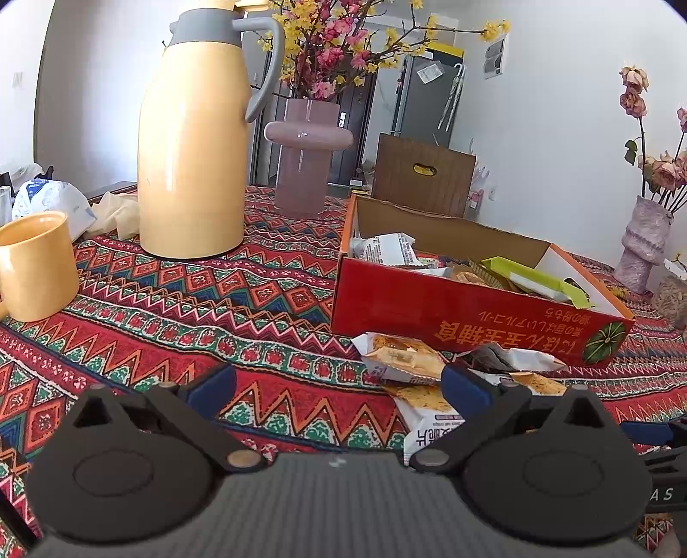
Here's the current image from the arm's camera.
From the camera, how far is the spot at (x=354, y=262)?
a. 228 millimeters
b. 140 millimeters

a

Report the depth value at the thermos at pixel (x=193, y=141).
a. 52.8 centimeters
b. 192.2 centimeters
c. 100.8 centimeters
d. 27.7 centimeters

d

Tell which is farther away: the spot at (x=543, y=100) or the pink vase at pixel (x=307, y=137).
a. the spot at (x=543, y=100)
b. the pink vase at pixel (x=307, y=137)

a

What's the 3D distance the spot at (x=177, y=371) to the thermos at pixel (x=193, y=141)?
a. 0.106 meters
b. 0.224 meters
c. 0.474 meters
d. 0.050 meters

b

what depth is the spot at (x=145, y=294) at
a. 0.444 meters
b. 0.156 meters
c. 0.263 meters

c

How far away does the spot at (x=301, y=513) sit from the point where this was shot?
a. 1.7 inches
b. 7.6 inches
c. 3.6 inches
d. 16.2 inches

a

